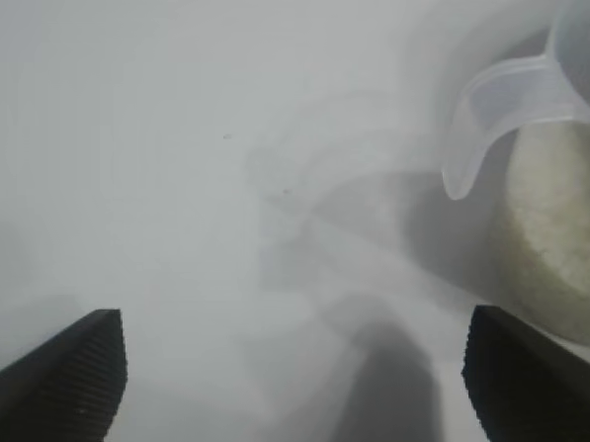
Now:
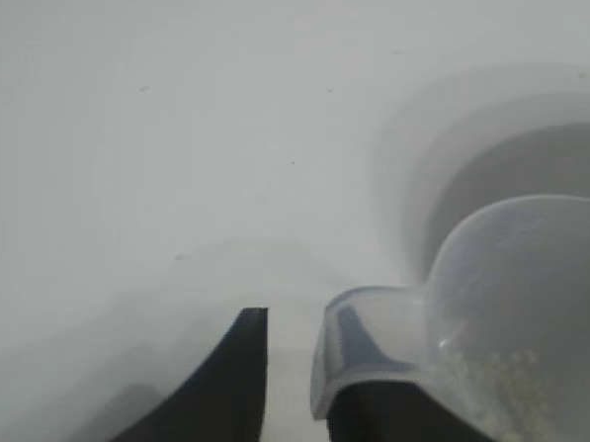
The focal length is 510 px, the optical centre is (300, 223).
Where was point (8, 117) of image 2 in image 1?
[61, 17]
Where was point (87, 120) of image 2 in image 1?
[131, 16]
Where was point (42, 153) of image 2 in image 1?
[92, 48]
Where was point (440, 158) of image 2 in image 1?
[478, 38]
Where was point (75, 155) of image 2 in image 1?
[121, 48]
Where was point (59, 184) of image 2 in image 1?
[108, 74]
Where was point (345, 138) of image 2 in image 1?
[380, 23]
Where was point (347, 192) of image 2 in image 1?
[379, 74]
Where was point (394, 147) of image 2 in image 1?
[431, 30]
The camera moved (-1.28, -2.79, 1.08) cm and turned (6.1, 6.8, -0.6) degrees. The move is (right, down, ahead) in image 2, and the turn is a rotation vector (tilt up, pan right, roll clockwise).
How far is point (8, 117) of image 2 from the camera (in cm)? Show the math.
In image 1: (61, 17)
Lens distortion: small
Corrected for the turn = (61, 17) rotated by (-6.1, -6.8, 0.6) degrees = (-5, 64)
Shift in y = 64 - 117 = -53 px
Pixels from centre = 64 - 223 = -159 px
Depth = (focal length * move down - pixels from centre * move ahead) / shift = (510 * (-2.79) - (-159) * 1.08) / (-53) = (-1422.9 - (-171.72)) / (-53) = -1251.18 / (-53) = 23.6 cm
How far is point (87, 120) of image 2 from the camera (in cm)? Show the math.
In image 1: (131, 16)
Lens distortion: small
Corrected for the turn = (131, 16) rotated by (-6.1, -6.8, 0.6) degrees = (71, 67)
Shift in y = 67 - 120 = -53 px
Pixels from centre = 67 - 223 = -156 px
Depth = (focal length * move down - pixels from centre * move ahead) / shift = (510 * (-2.79) - (-156) * 1.08) / (-53) = (-1422.9 - (-168.48)) / (-53) = -1254.42 / (-53) = 23.7 cm
